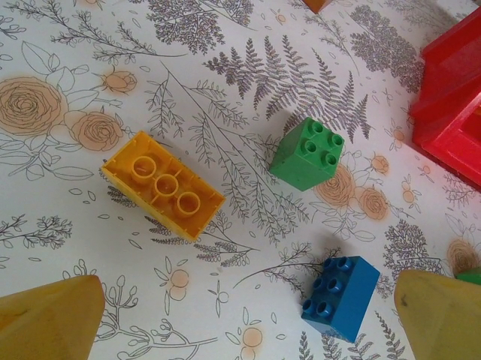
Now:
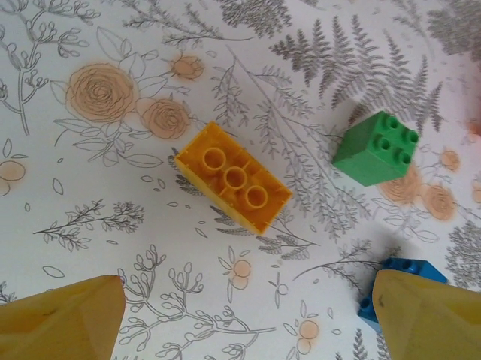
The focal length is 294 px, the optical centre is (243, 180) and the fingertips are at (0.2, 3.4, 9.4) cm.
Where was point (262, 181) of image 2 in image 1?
[194, 187]
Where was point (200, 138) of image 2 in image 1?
[128, 147]
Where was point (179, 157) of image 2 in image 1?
[106, 166]
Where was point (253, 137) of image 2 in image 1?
[189, 147]
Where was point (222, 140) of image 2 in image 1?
[152, 149]
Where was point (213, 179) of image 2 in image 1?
[143, 188]
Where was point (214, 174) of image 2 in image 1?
[145, 183]
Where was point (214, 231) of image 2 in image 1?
[149, 242]
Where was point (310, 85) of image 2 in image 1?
[245, 97]
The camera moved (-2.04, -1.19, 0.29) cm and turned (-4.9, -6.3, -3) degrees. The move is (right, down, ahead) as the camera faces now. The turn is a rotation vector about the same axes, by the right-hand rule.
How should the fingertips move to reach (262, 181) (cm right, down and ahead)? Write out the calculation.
In image 1: (194, 187)
Lens distortion: small
Corrected for the turn = (194, 187) rotated by (4.9, 6.3, 3) degrees = (227, 160)
Disparity in x = 227 − 262 = -35 px
Pixels from centre = 227 − 243 = -16 px
Depth = (focal length × move right − pixels from centre × move ahead) / disparity = (294 × (-2.04) − (-16) × 0.29) / (-35) = (-599.76 − (-4.64)) / (-35) = -595.12 / (-35) = 17.0 cm
Right of the camera = (x − centre x) × depth / focal length = (262 − 243) × 17.0 / 294 = 1.1 cm
Down from the camera = (y − centre y) × depth / focal length = (181 − 180) × 17.0 / 294 = 0.1 cm
Offset = (right, down, depth) − fingertips = (1.1, 0.1, 17.0) − (0.2, 3.4, 9.4) = (0.9, -3.3, 7.6) cm
Between the fingers? no
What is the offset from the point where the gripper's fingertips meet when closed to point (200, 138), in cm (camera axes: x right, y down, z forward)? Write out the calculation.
In image 1: (128, 147)
Lens distortion: small
Corrected for the turn = (128, 147) rotated by (4.9, 6.3, 3) degrees = (165, 118)
Disparity in x = 165 − 200 = -35 px
Pixels from centre = 165 − 243 = -78 px
Depth = (focal length × move right − pixels from centre × move ahead) / disparity = (294 × (-2.04) − (-78) × 0.29) / (-35) = (-599.76 − (-22.62)) / (-35) = -577.14 / (-35) = 16.5 cm
Right of the camera = (x − centre x) × depth / focal length = (200 − 243) × 16.5 / 294 = -2.4 cm
Down from the camera = (y − centre y) × depth / focal length = (138 − 180) × 16.5 / 294 = -2.4 cm
Offset = (right, down, depth) − fingertips = (-2.4, -2.4, 16.5) − (0.2, 3.4, 9.4) = (-2.6, -5.8, 7.1) cm
Between the fingers? no
